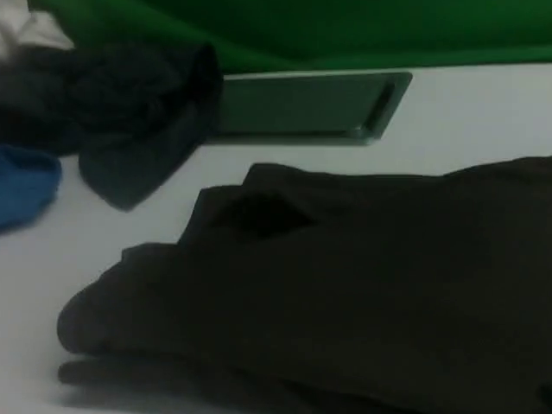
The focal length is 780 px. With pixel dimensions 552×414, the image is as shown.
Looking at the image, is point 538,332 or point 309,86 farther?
point 309,86

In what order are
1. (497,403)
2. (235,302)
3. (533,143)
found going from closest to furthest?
(497,403) → (235,302) → (533,143)

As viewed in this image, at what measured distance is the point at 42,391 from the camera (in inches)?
21.30

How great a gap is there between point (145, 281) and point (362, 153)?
223 millimetres

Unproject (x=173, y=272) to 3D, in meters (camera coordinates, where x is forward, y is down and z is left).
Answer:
(0.544, 0.045, 0.071)

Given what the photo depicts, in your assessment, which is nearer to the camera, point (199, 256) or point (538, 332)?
point (538, 332)

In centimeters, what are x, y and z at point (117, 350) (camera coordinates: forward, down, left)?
(48.9, 8.9, 9.8)

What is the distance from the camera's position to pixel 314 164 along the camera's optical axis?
66.7 cm

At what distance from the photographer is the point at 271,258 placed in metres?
0.520

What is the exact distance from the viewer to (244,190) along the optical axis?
64.3 cm

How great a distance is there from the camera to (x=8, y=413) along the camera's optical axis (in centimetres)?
53.4

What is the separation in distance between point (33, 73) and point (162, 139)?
19.4 cm

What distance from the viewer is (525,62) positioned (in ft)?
2.306

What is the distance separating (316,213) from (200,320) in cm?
12.9

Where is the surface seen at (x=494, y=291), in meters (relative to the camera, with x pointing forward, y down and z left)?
(0.427, 0.047, -0.121)

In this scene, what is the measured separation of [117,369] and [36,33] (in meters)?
0.484

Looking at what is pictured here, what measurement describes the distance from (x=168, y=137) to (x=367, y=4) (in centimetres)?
22.5

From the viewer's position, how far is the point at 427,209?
49.9 centimetres

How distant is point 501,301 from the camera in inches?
16.58

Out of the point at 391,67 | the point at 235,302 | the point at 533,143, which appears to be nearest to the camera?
the point at 235,302

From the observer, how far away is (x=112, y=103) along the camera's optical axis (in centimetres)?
76.8

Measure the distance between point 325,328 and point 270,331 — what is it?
0.106 ft

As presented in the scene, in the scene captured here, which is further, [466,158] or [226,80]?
[226,80]
